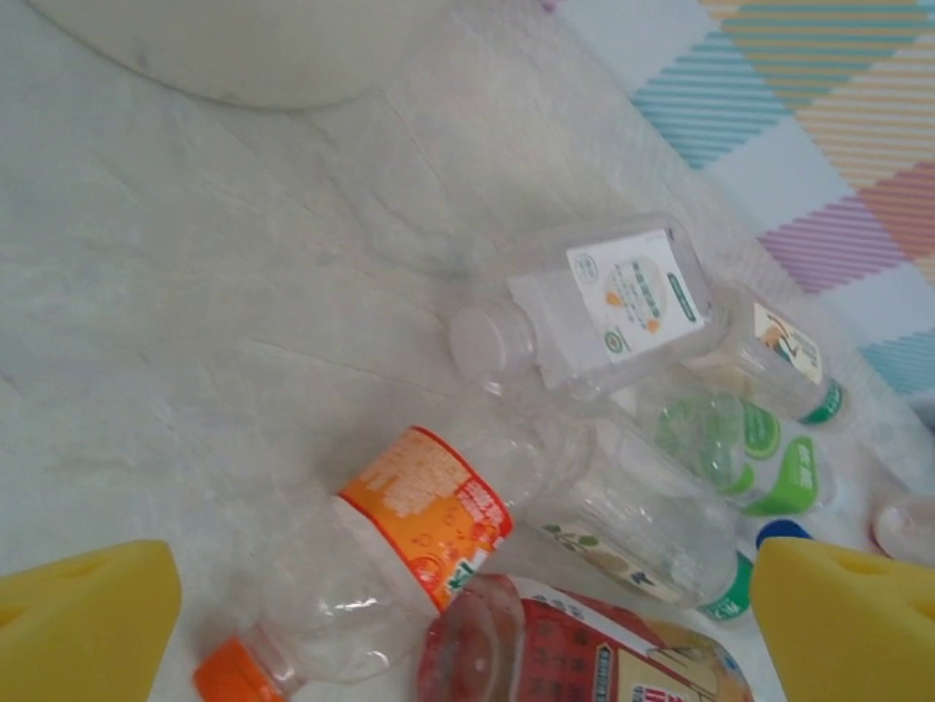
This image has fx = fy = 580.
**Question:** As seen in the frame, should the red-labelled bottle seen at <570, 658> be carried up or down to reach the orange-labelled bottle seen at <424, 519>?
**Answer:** Up

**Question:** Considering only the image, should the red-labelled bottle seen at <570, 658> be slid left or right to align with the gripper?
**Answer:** Left

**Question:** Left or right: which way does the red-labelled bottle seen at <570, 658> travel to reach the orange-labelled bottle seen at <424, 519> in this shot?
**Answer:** Left

